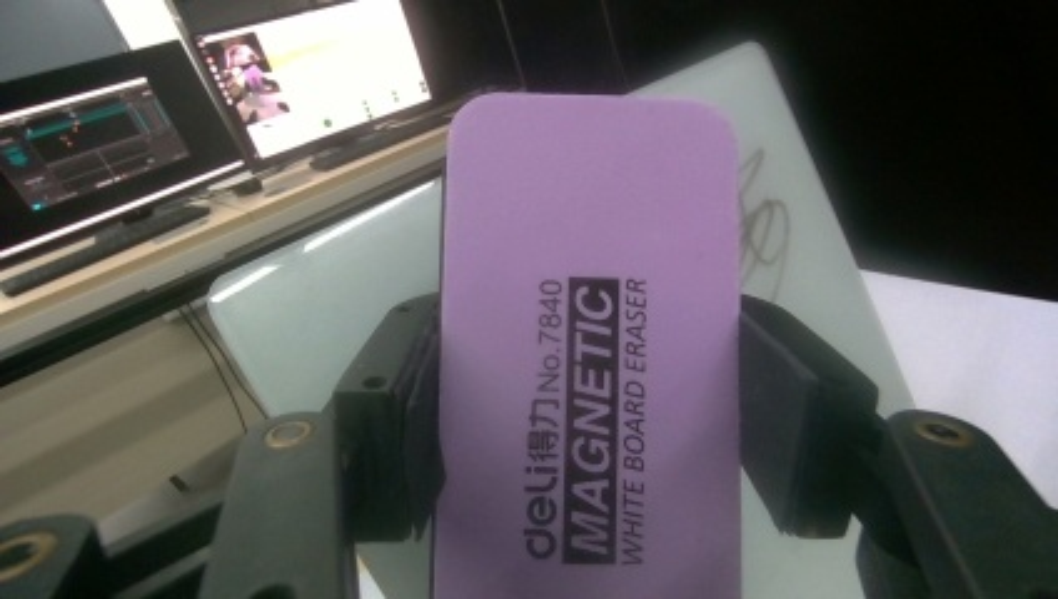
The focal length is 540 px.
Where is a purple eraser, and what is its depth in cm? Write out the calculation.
Location: (590, 505)
Edges: (442, 346), (734, 346)
Size in the image = 734 - 442 = 292 px
Physical size ≈ 4.5 cm
Distance from the camera = focal length · physical size / size in the image = 540 · 4.5 / 292 = 8.3 cm
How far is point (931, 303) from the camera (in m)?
0.483
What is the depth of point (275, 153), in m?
1.589
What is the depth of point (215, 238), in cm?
121.9
